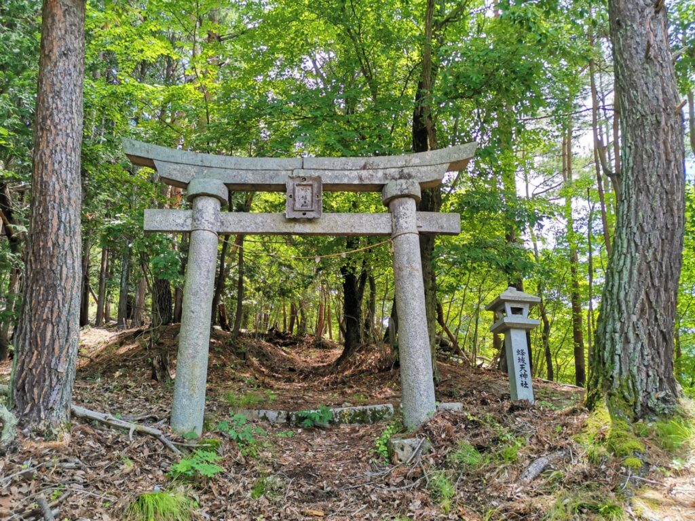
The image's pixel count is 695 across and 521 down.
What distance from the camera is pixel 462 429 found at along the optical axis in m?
5.07

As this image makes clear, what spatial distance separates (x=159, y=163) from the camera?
5996 mm

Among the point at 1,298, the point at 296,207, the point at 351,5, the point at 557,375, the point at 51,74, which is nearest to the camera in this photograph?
the point at 51,74

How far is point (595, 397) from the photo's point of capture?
15.0 feet

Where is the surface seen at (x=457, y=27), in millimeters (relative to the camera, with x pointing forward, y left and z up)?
(8797, -2116, 4474)

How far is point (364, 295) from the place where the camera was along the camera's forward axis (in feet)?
44.6

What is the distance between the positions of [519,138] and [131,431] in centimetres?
872

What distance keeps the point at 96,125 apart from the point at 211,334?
214 inches

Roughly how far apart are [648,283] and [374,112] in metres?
5.67

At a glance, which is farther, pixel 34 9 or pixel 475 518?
pixel 34 9

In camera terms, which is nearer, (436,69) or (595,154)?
(436,69)

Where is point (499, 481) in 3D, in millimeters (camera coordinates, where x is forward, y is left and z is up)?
(4020, -1336, -1943)

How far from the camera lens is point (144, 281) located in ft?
43.4

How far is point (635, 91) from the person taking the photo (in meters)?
4.73

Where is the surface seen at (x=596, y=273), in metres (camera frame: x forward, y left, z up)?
(12.52, -6.81, -0.34)

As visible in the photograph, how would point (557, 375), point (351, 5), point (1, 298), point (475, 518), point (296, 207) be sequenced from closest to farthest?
point (475, 518)
point (296, 207)
point (351, 5)
point (1, 298)
point (557, 375)

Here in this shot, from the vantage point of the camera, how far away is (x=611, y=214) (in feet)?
37.3

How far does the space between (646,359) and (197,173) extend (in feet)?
18.1

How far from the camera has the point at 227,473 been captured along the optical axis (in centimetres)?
452

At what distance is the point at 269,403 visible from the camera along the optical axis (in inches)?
300

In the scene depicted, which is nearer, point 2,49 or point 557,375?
point 2,49

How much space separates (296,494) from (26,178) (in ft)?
27.5

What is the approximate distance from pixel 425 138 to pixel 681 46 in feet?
13.5
